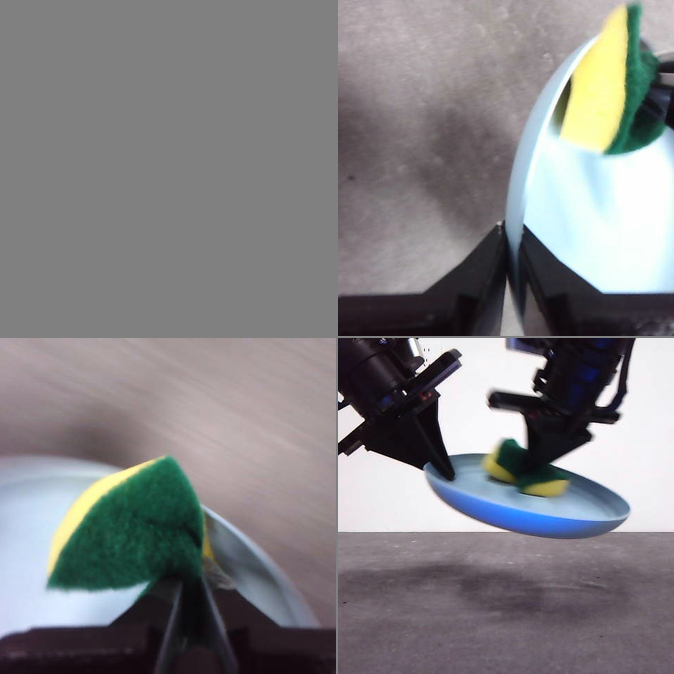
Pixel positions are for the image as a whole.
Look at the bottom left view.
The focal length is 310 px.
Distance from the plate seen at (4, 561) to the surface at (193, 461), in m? My estimate is 0.180 m.
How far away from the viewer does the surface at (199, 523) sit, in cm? 12.1 cm.
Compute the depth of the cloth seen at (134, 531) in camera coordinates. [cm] The camera is 11.4 cm from the cloth seen at (134, 531).
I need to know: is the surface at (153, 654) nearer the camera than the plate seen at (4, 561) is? Yes.
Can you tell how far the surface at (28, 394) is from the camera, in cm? Approximately 32.3 cm.
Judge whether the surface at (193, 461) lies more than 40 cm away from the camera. No.
